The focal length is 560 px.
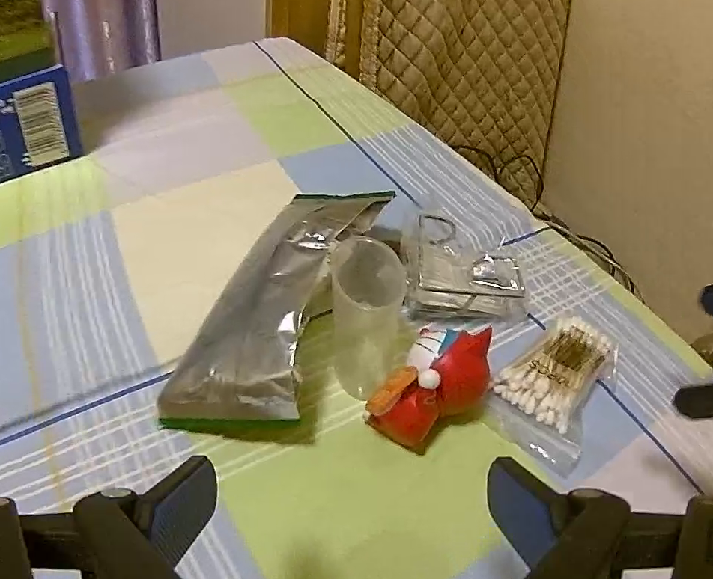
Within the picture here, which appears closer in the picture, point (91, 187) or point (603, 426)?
point (603, 426)

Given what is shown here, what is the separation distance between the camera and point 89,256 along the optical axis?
0.361 metres

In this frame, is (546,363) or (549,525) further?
(546,363)

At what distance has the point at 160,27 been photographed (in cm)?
127.1

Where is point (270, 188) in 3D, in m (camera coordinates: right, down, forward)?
(-0.067, -0.079, 0.429)

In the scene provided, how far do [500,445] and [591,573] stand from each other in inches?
8.68

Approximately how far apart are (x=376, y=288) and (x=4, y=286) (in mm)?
259

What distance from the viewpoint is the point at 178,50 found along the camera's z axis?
1.165 metres

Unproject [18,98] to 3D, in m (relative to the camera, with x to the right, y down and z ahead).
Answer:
(-0.277, -0.163, 0.383)

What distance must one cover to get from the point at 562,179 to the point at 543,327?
2.326 feet

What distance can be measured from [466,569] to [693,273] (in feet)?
2.426

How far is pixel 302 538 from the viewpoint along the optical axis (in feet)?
0.776

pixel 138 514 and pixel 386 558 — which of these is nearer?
pixel 138 514

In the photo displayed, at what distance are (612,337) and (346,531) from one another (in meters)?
0.218

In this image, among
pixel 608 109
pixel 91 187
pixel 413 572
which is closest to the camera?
pixel 413 572

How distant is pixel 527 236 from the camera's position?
16.26 inches

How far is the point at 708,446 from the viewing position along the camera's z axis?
0.920 ft

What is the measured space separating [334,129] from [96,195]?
0.220m

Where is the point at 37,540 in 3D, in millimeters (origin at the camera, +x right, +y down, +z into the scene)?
(-57, 44, 80)

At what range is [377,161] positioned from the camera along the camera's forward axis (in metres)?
0.469

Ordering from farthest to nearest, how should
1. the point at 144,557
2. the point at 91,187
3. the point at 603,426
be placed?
1. the point at 91,187
2. the point at 603,426
3. the point at 144,557

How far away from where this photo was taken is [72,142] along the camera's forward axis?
1.436ft

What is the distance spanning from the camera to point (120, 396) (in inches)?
11.15
